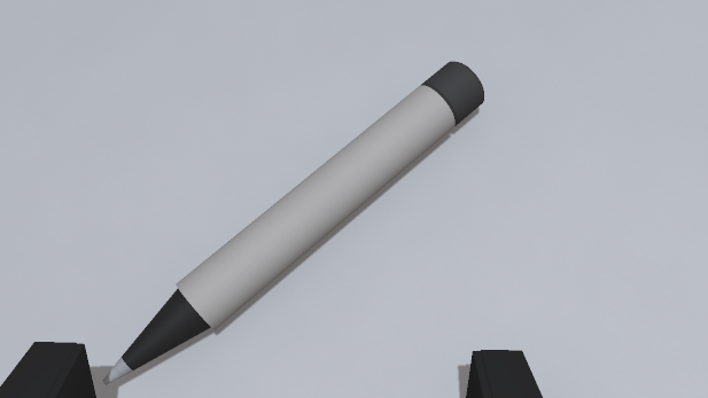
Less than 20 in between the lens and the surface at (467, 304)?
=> yes
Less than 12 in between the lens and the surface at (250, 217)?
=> yes
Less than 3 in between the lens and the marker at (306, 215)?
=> no
